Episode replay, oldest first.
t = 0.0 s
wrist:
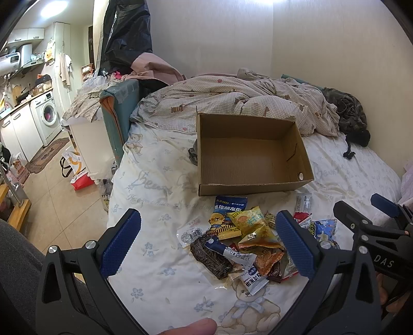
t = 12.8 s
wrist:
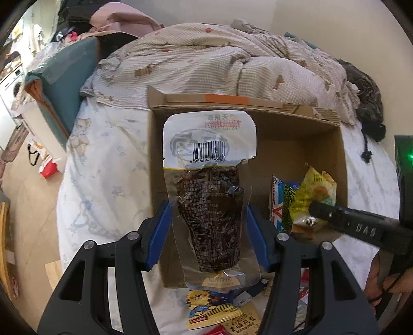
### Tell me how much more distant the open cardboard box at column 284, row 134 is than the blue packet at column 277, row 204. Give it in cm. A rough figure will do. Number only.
3

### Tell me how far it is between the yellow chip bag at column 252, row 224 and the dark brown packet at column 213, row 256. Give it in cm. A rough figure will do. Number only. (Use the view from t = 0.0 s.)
9

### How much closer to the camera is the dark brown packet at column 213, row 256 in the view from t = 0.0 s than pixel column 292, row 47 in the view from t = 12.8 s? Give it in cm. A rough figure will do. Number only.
18

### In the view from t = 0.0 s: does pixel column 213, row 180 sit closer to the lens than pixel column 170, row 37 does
Yes.

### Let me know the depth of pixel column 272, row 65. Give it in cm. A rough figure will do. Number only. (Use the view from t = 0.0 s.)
160

